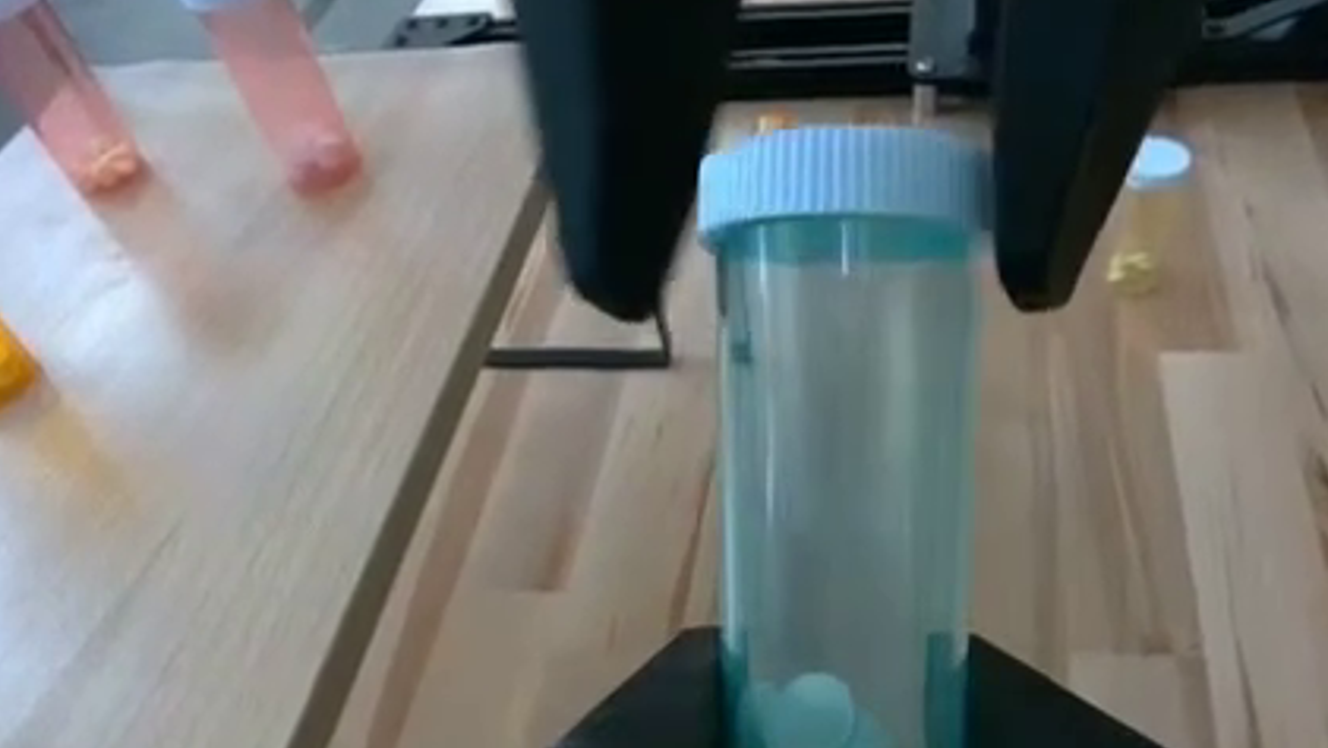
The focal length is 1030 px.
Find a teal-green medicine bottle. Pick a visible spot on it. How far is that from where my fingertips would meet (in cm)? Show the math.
Where the fingertips would meet: pixel (848, 682), depth ≈ 11.0 cm
Teal-green medicine bottle: pixel (837, 528), depth ≈ 9.0 cm
Ahead = object depth − fingertip depth = 9.0 − 11.0 = -2.0 cm
Right of the fingertips ≈ -0.3 cm
Down from the fingertips ≈ -1.7 cm
Total distance = √(ahead² + right² + down²) = √((-2.0)² + (-0.3)² + (-1.7)²) = 2.6 cm
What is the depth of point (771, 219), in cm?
8.8
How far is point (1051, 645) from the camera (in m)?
0.340
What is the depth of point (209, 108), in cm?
33.6
